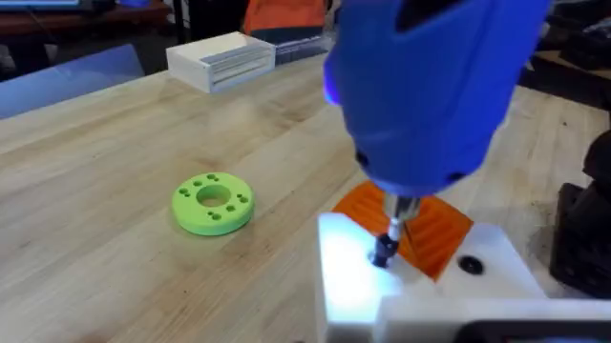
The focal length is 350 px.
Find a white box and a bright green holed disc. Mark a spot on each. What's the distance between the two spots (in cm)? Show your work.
White box: at (221, 58), depth ≈ 64.1 cm
Bright green holed disc: at (212, 202), depth ≈ 40.2 cm
Gap in the image plane ≈ 25.1 cm
Depth gap = 64.1 - 40.2 = 23.9 cm
Straight-line distance = √(gap in the image plane² + depth gap²) = √(25.1² + 23.9²) = 34.7 cm
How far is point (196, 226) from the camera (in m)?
0.356
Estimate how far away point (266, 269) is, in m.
0.340
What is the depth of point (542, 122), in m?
0.664
